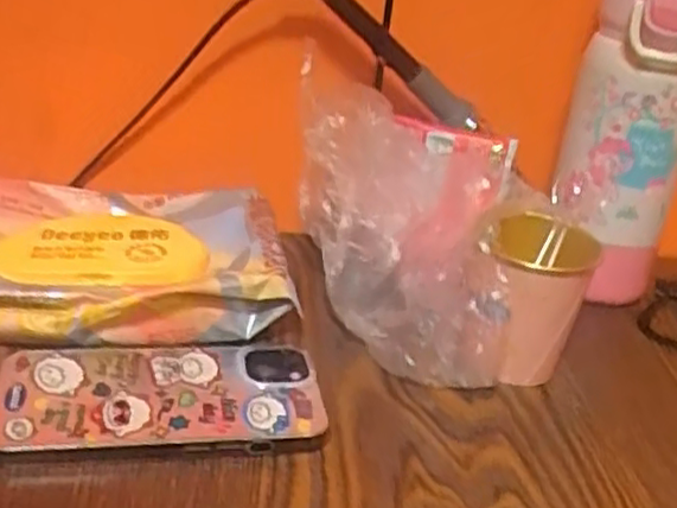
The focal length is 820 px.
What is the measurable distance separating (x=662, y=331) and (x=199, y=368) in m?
0.279

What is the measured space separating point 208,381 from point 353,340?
9.2 centimetres

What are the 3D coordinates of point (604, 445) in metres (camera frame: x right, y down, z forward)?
(0.126, 0.091, 0.387)

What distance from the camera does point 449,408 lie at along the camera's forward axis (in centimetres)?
41.1

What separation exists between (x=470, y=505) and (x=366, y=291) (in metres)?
0.146

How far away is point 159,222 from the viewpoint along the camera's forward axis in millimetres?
487

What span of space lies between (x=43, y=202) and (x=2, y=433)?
17.9 cm

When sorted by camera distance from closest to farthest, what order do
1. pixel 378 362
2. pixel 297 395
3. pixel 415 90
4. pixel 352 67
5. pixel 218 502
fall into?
1. pixel 218 502
2. pixel 297 395
3. pixel 378 362
4. pixel 415 90
5. pixel 352 67

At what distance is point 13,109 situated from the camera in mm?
570

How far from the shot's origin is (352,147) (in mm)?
456

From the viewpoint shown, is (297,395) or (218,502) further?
(297,395)

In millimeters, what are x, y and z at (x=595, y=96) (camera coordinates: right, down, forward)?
(144, -88, 457)

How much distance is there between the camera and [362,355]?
44.1cm

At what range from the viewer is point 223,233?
1.597 ft

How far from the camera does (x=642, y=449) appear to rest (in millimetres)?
387

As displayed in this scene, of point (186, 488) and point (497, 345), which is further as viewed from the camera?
point (497, 345)

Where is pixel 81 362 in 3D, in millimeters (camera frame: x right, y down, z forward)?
(-128, 54, 406)

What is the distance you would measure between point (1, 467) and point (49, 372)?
5.4cm

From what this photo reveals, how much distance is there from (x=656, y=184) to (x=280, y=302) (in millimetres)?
226

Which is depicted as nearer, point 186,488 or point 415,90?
point 186,488

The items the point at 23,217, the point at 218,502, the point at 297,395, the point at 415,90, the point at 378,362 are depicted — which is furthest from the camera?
the point at 415,90

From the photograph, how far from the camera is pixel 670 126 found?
44.3 centimetres

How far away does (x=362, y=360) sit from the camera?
17.24 inches
